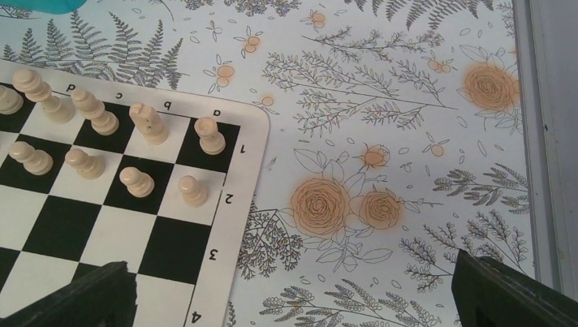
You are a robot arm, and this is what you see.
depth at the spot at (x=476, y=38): 30 cm.
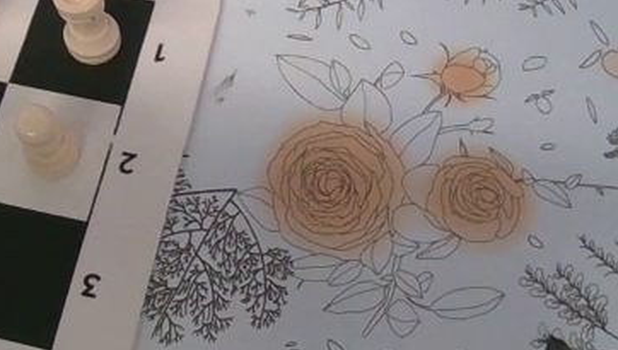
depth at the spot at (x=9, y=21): 22 cm.
